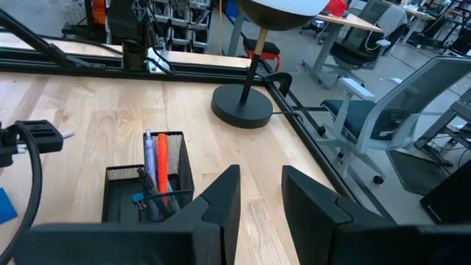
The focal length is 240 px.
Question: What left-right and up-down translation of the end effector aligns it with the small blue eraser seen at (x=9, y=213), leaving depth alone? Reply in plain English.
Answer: The alignment correction needed for the small blue eraser seen at (x=9, y=213) in the gripper's own frame is 29.1 cm left and 13.9 cm down.

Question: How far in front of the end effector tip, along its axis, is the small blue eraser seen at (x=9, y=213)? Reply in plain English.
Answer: The forward offset of the small blue eraser seen at (x=9, y=213) from the gripper's fingertips along the tool axis is 14.1 cm.

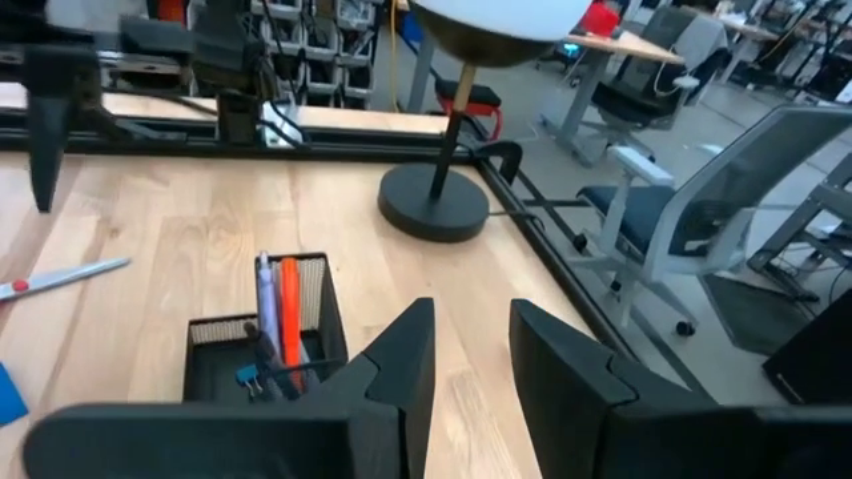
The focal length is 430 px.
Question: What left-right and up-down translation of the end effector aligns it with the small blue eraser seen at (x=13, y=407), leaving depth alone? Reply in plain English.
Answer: The alignment correction needed for the small blue eraser seen at (x=13, y=407) in the gripper's own frame is 29.3 cm left and 15.3 cm down.

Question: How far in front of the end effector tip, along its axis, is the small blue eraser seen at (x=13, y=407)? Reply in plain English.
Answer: The forward offset of the small blue eraser seen at (x=13, y=407) from the gripper's fingertips along the tool axis is 13.6 cm.

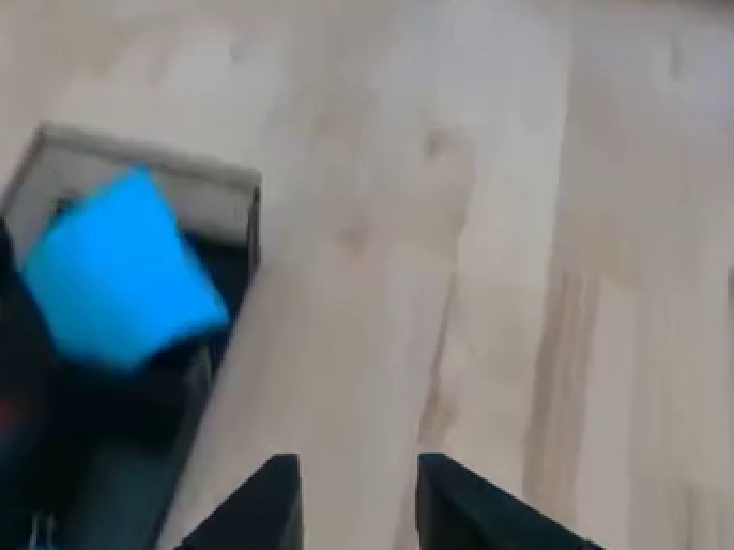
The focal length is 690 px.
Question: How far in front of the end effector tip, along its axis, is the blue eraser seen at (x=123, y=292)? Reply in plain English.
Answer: The forward offset of the blue eraser seen at (x=123, y=292) from the gripper's fingertips along the tool axis is 18.6 cm.

